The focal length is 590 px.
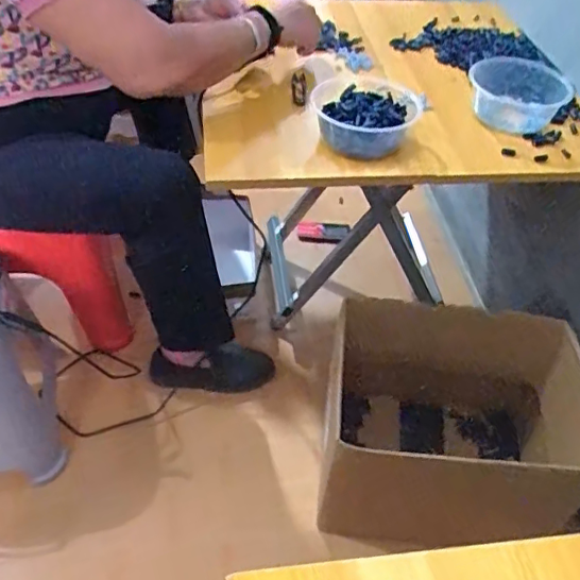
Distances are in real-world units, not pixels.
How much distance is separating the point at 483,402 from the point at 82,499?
71.2 cm

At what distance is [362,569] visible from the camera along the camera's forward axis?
0.416 metres

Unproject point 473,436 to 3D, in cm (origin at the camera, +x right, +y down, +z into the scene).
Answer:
(33.1, 26.4, 105.5)

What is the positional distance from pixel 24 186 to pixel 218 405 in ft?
1.714

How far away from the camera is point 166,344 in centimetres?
116.2

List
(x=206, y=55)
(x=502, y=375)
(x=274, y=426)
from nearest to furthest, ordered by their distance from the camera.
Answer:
(x=206, y=55) → (x=502, y=375) → (x=274, y=426)

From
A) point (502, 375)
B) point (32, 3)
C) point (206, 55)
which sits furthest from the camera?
point (502, 375)

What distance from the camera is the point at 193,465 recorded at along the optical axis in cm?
105.9

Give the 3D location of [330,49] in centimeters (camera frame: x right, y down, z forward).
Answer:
(6.9, -40.4, 101.3)

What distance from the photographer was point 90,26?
0.851 meters

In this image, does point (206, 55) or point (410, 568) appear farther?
point (206, 55)

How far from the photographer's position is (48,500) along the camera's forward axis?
3.199ft

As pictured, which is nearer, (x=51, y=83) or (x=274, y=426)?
(x=51, y=83)

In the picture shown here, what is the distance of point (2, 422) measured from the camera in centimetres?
93.4

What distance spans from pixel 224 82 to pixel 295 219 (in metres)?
0.492

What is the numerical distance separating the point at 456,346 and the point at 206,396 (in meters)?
0.471

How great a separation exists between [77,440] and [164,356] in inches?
8.44

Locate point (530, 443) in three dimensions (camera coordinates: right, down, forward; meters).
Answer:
(0.418, 0.267, 1.014)

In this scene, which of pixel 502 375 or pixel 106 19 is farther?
pixel 502 375

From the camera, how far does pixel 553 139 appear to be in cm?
85.5

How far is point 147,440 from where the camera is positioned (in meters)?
1.079

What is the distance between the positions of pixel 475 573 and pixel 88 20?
2.711 ft

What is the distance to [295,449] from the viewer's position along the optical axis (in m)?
1.106
